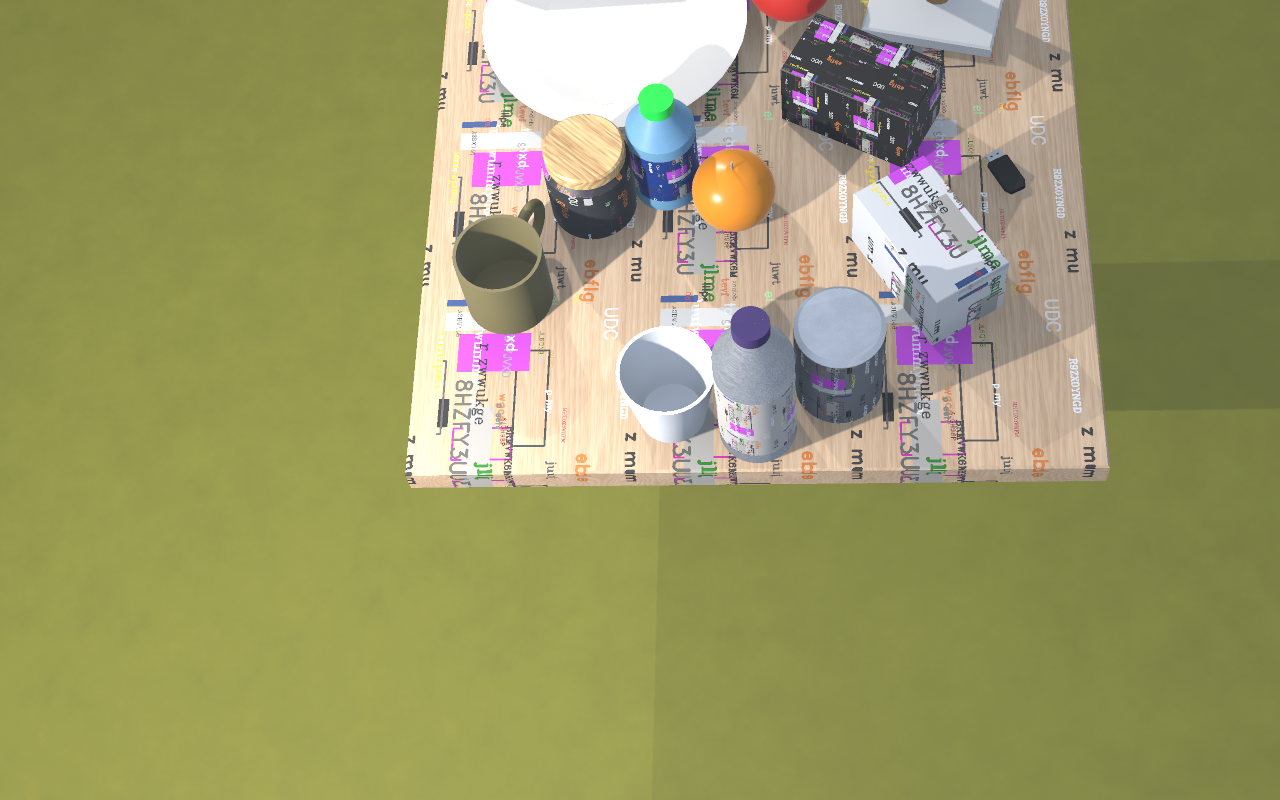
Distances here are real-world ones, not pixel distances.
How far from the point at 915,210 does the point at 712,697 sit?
0.854 m

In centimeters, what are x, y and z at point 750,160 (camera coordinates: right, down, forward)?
(9.6, -20.7, 160.8)

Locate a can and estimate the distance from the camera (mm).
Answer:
[839, 354], 1465 mm

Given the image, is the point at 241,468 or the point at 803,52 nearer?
the point at 803,52

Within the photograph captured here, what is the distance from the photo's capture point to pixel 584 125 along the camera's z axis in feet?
5.255

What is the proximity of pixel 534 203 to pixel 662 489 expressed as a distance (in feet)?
2.632

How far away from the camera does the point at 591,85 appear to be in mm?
1731

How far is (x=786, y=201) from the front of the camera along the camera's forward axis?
1661mm

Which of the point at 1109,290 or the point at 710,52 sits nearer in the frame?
the point at 710,52

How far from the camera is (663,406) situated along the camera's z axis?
157.7cm

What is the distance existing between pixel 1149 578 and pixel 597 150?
1.016 m

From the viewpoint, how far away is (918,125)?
64.36 inches

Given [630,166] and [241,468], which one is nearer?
[630,166]

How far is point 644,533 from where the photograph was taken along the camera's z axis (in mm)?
2326

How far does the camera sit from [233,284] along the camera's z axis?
254.2 centimetres

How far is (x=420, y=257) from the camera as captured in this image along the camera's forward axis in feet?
8.314

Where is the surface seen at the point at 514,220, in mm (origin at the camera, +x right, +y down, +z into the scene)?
(-107, -154, 1591)

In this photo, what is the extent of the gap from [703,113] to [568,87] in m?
0.129

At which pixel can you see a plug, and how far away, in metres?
[1005,172], 1.645 metres
